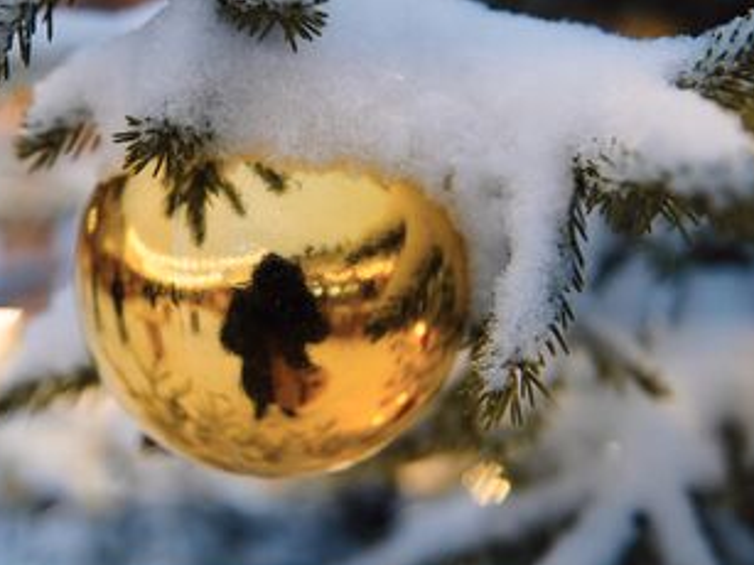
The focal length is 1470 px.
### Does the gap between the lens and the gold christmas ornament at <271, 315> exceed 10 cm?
Yes.

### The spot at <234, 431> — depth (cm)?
The distance between the lens and the spot at <234, 431> is 32.0 cm.

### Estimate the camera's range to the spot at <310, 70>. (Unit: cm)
Seen from the camera, the spot at <310, 70> lies at a depth of 29.0 cm.

